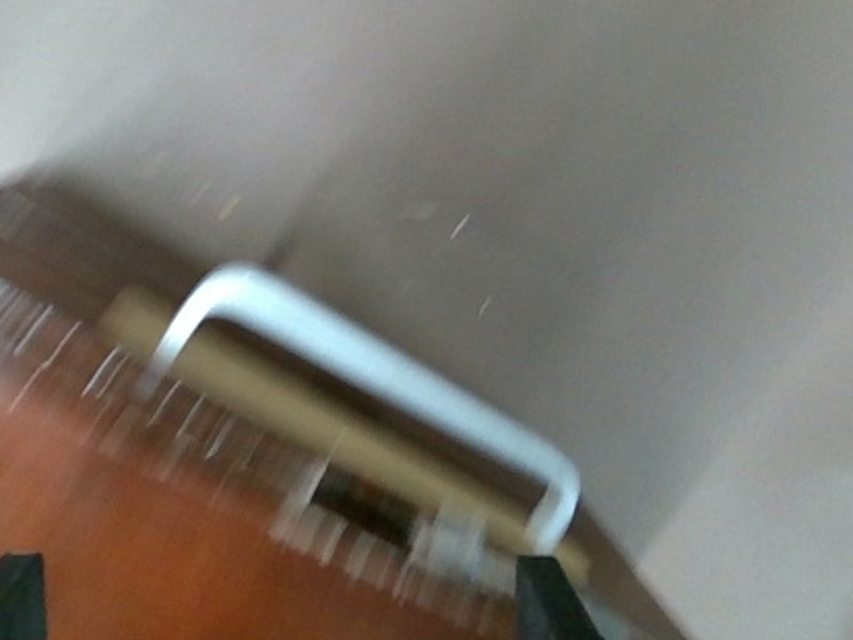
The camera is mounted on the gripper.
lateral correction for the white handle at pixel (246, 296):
1.8 cm left
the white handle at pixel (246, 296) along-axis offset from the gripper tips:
10.7 cm
